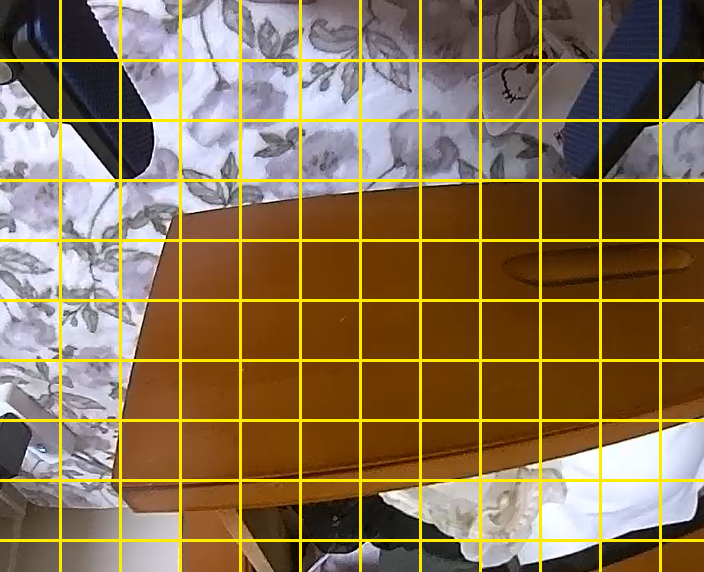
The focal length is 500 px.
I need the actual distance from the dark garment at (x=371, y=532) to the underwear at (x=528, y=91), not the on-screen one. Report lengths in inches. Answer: 12.5 inches
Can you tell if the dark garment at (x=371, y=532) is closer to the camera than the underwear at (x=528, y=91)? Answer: Yep
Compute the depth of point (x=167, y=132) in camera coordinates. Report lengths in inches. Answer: 12.8 inches
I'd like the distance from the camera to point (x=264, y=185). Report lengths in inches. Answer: 14.3 inches
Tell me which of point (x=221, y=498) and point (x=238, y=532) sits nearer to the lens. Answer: Point (x=221, y=498)
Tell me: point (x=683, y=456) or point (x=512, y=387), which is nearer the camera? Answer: Point (x=512, y=387)
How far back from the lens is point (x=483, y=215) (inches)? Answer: 8.7 inches
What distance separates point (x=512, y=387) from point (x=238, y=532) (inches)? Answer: 6.4 inches
